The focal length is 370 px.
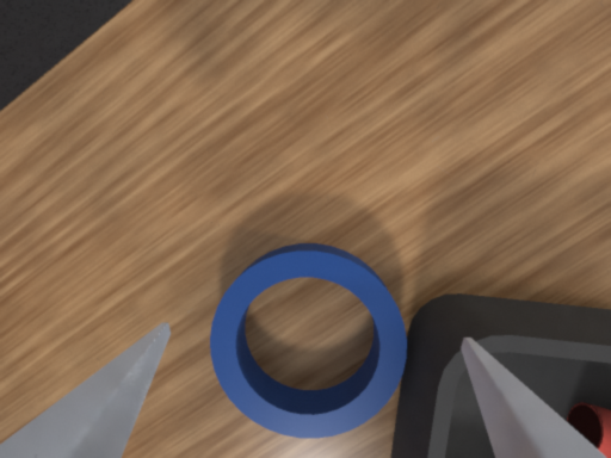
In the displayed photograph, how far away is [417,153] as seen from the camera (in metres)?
0.205

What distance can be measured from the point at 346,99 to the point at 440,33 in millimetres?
59

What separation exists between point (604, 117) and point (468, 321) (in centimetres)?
13.3

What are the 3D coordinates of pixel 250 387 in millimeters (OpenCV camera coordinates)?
(-30, 85, 201)

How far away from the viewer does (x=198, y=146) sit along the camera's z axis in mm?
210

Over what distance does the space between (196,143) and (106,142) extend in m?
0.052

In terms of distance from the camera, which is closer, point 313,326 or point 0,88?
point 313,326

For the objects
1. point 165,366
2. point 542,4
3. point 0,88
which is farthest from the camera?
point 0,88

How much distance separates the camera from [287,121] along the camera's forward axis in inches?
8.13

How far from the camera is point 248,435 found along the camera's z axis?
0.758 ft

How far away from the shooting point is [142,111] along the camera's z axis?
21.0 centimetres

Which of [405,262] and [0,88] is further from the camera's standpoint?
[0,88]

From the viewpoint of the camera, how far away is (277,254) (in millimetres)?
192

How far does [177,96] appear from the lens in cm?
20.8

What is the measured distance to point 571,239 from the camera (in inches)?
8.15

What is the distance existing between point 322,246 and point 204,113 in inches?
3.88

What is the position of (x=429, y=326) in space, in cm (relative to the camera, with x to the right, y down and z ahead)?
(6.4, 5.0, 19.3)
